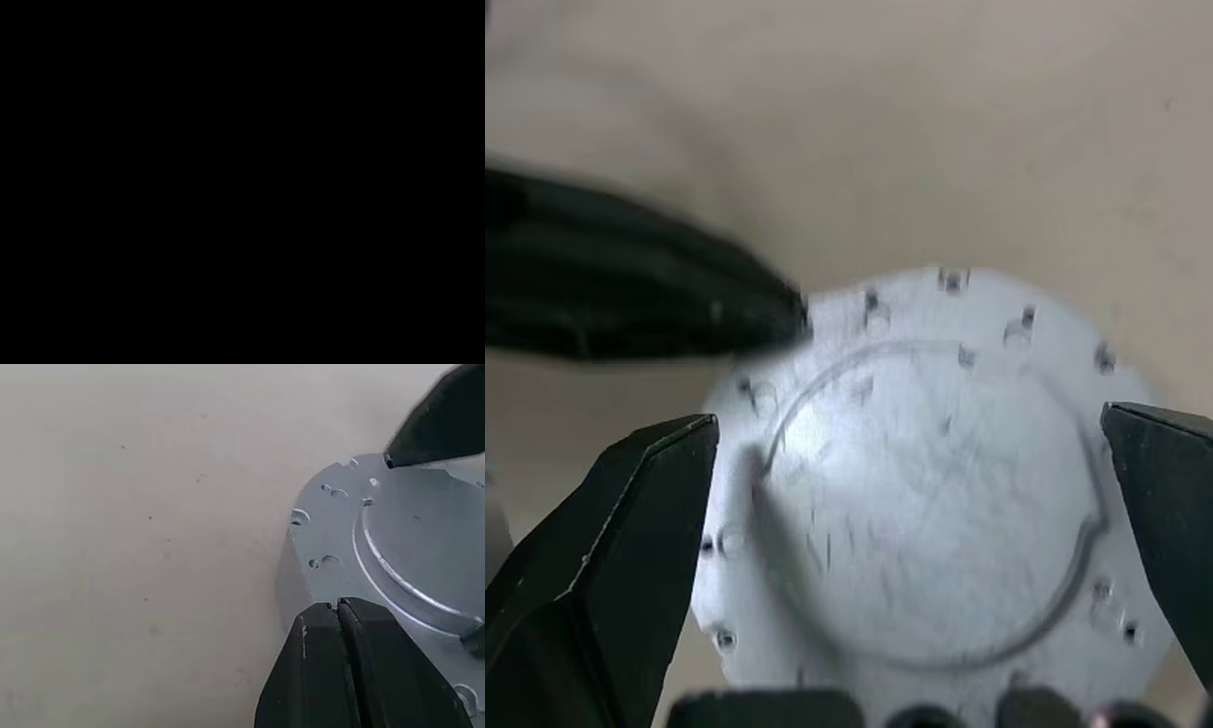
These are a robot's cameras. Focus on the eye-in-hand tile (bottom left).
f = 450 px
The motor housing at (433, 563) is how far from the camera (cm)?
Approx. 11.4 cm.
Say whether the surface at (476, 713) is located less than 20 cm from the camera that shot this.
Yes.
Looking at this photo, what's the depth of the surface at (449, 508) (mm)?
Approx. 129 mm.
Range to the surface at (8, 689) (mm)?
Approx. 114 mm.
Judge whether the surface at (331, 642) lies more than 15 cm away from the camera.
No.
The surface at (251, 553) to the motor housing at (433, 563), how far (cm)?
Approx. 6.0 cm.
